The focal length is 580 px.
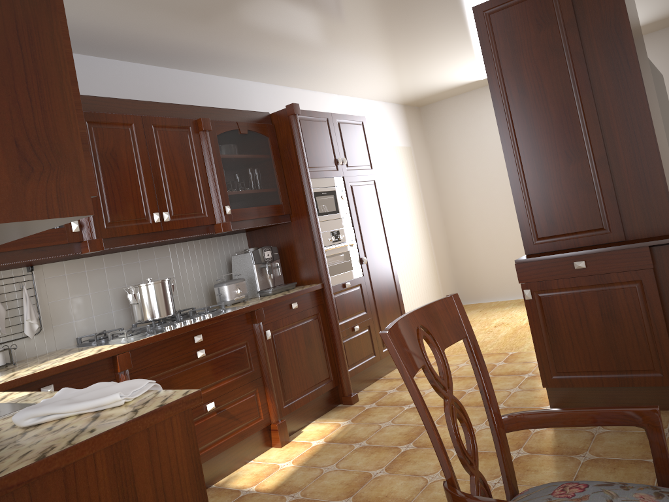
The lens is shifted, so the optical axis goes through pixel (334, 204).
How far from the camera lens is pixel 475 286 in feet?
22.5

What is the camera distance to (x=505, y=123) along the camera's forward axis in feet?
10.3

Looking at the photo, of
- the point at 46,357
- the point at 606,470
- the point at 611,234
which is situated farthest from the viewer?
the point at 611,234

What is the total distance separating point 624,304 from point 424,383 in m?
1.61

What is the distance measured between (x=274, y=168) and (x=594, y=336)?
86.2 inches

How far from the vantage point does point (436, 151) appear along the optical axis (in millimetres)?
7021

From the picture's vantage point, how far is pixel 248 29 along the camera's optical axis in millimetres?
3525

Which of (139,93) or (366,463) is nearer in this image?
(366,463)

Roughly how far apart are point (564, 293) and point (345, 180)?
6.36 feet

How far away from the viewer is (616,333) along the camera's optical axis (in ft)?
9.03

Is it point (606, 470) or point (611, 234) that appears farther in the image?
point (611, 234)

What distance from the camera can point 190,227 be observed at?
324 centimetres

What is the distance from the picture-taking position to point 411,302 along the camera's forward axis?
6.00m

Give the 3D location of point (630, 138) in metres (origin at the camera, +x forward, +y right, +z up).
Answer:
(2.83, 1.45, 0.32)

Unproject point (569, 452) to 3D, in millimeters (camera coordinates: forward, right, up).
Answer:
(2473, 1006, -1061)

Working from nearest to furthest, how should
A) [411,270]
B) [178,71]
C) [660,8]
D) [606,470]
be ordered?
[606,470], [178,71], [660,8], [411,270]

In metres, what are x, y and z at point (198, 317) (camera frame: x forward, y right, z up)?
(3.02, -0.71, -0.59)

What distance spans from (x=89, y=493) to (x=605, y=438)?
2.23m

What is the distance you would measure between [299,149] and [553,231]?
1.70 m

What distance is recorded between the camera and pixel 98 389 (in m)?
1.45

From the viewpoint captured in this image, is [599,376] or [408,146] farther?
[408,146]

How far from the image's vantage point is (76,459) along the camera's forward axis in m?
1.11

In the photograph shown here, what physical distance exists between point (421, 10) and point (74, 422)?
3.27 meters
